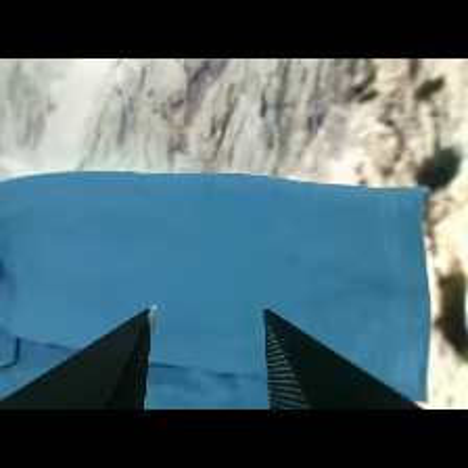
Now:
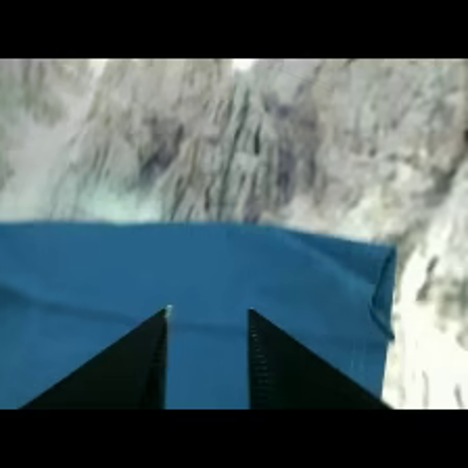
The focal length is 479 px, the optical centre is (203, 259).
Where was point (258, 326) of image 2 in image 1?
on the gripper
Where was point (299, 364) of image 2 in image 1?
on the gripper
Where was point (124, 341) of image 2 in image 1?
on the gripper
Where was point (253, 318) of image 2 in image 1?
on the gripper
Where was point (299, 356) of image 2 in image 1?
on the gripper
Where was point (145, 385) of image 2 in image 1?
on the gripper
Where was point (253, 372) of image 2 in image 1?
on the gripper
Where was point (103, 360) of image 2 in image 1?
on the gripper
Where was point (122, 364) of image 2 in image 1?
on the gripper
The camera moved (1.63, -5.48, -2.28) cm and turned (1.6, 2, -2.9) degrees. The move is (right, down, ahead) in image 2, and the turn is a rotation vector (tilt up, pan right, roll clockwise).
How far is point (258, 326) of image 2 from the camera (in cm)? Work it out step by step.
Same point in image 1: it moves with the camera, so can't triangulate
Depth: about 17.6 cm
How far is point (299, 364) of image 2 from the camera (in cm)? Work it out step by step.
Same point in image 1: it moves with the camera, so can't triangulate
Depth: about 14.3 cm
